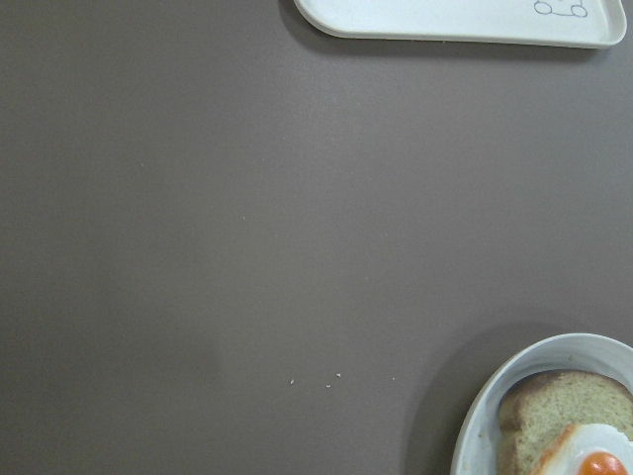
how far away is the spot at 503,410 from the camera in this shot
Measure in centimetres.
Around 28.3 centimetres.
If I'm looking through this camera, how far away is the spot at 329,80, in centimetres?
Roughly 31.3 centimetres.
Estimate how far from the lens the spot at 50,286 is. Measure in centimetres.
Close to 23.5 centimetres.
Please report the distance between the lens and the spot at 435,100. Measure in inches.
The camera is 13.2 inches from the spot at 435,100.
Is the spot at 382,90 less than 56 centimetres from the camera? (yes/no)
yes
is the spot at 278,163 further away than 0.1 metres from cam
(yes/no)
yes
